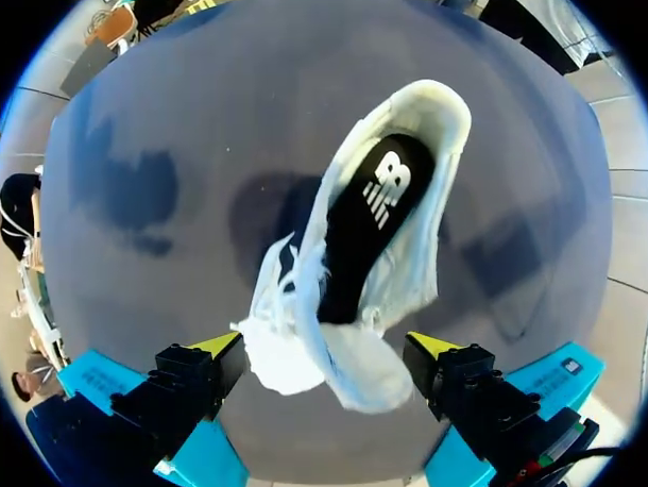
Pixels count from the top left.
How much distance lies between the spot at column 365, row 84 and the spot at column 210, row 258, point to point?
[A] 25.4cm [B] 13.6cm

A

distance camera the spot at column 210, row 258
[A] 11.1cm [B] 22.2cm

B

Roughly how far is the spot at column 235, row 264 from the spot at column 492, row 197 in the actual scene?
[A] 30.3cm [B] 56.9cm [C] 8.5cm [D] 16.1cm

A

